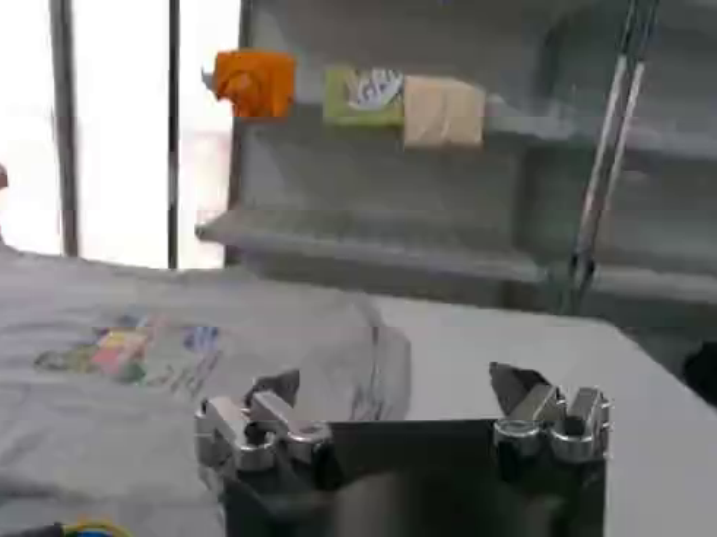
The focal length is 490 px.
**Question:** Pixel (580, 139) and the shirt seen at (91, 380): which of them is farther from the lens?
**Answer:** Pixel (580, 139) is the more distant one.

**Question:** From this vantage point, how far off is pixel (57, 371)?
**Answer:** Pixel (57, 371) sits about 39.5 centimetres away.

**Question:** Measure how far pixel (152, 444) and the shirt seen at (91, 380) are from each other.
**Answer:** It comes to 10.2 centimetres.

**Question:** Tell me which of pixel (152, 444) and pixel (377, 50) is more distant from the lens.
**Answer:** Pixel (377, 50) is further away.

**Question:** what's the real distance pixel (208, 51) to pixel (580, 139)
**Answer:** About 125.0 centimetres apart.

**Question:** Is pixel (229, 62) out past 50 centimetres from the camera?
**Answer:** Yes.

